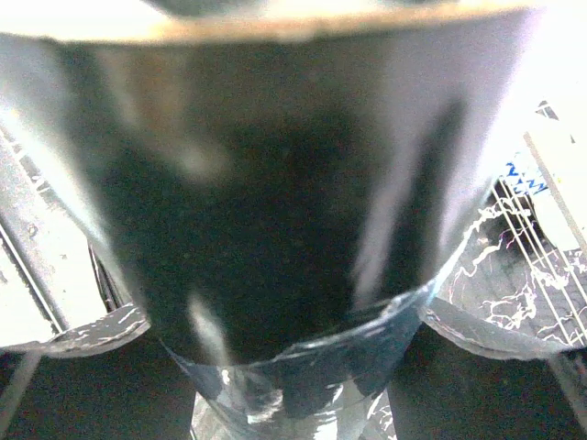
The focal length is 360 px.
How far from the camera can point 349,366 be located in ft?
0.231

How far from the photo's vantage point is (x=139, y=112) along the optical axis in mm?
39

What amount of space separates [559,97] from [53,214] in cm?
71.0

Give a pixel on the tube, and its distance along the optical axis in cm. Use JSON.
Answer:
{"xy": [275, 228], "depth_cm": 4.8}

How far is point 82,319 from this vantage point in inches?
12.85

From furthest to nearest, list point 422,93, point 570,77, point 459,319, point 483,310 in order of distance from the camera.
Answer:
point 570,77, point 483,310, point 459,319, point 422,93

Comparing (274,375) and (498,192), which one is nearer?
(274,375)

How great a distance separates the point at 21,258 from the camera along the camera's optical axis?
0.323 metres

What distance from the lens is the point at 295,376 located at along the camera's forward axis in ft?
0.222

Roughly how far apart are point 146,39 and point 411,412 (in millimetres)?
81

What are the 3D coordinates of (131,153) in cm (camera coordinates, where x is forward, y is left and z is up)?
(4.2, 1.9, 0.8)

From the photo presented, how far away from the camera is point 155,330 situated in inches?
2.85

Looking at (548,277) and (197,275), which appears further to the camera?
(548,277)

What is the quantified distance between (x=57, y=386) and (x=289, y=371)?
37 mm

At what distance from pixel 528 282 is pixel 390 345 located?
509mm

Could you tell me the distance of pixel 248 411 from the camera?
0.264ft

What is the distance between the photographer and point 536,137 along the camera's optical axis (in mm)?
448

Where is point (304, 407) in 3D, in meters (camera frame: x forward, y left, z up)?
(0.078, -0.002, -0.040)
